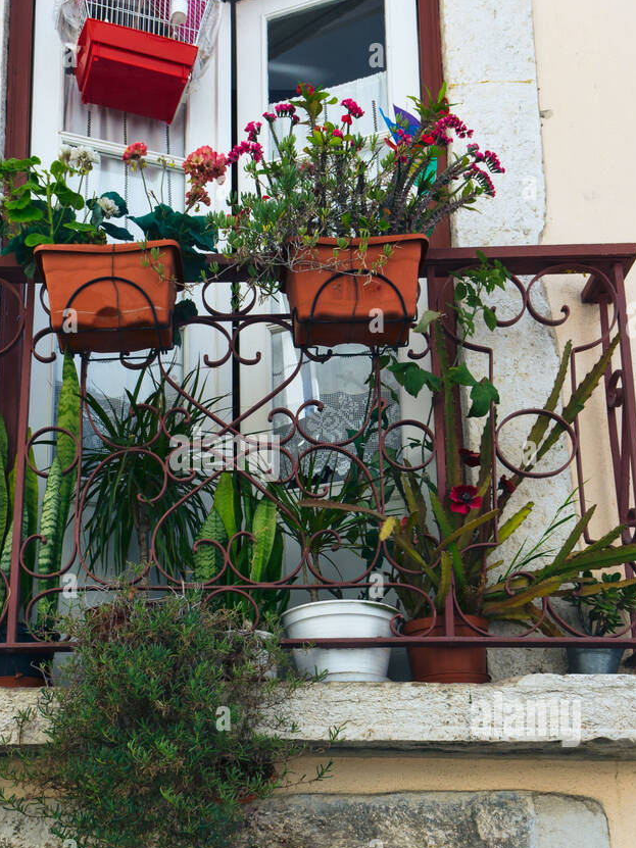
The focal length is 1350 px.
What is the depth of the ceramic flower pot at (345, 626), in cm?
334.4
